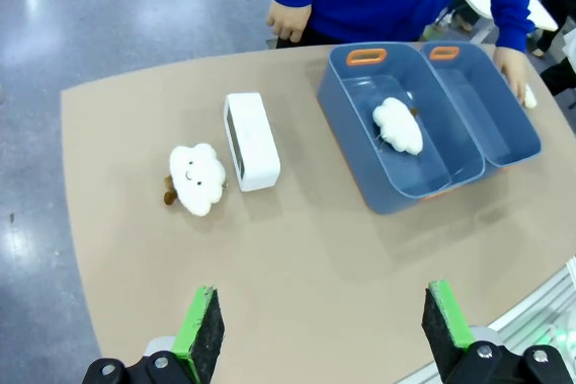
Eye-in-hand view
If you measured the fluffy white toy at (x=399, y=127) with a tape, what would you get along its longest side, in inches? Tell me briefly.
At full length, the fluffy white toy at (x=399, y=127) measures close to 4.1 inches.
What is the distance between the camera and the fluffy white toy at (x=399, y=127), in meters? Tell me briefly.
From the viewpoint of this photo, the fluffy white toy at (x=399, y=127) is 0.589 meters away.
